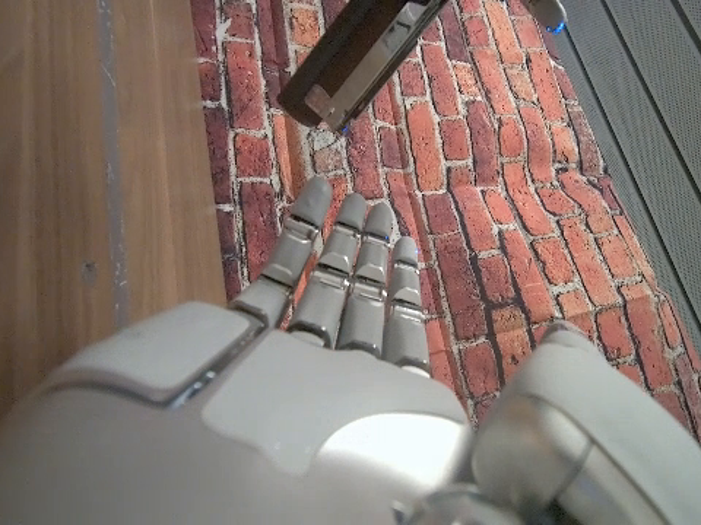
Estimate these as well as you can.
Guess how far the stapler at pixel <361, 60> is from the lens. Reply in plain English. The stapler at pixel <361, 60> appears at a camera distance of 17.1 cm.
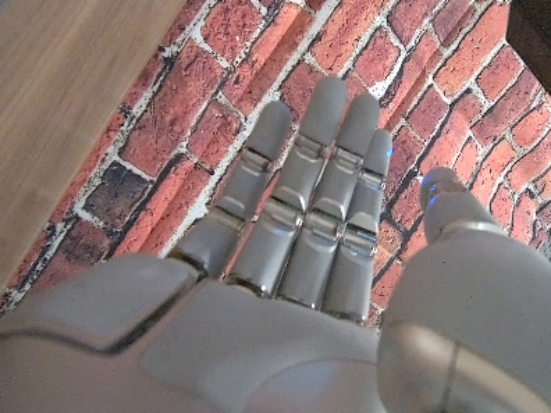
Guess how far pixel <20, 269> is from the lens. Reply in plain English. Pixel <20, 269> appears at a camera distance of 50.1 cm.
